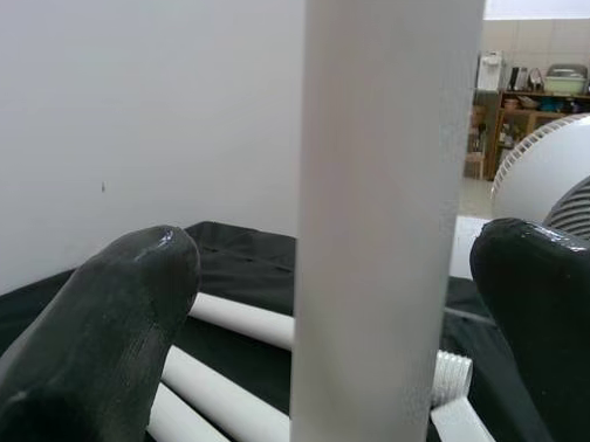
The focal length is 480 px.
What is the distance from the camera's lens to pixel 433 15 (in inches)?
3.24

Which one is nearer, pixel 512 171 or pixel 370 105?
pixel 370 105

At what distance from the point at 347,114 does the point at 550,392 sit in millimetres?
58

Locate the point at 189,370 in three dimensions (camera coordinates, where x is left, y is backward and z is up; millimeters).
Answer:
(87, -393, -123)

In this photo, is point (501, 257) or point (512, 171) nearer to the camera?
point (501, 257)

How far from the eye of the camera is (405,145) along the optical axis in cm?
8.7

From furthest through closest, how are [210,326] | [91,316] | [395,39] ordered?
1. [210,326]
2. [395,39]
3. [91,316]

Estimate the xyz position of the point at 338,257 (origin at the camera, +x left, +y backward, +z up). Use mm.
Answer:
(-9, -95, -7)

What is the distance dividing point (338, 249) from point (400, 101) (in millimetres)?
31

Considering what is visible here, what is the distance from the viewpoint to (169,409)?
34.4 centimetres

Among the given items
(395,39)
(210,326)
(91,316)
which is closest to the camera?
(91,316)

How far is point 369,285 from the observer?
0.307 feet

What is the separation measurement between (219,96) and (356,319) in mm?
786

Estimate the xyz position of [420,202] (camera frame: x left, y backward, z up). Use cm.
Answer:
(-2.4, -9.0, 0.3)

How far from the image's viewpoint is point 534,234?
0.083 meters

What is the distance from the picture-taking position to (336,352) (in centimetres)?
9.8

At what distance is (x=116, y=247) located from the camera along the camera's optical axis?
0.080 m

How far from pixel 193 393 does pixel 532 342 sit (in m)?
0.336

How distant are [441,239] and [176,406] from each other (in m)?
0.307

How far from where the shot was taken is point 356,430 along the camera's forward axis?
3.95 inches

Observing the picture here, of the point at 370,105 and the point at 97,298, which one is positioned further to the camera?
the point at 370,105

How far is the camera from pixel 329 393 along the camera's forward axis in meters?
0.101
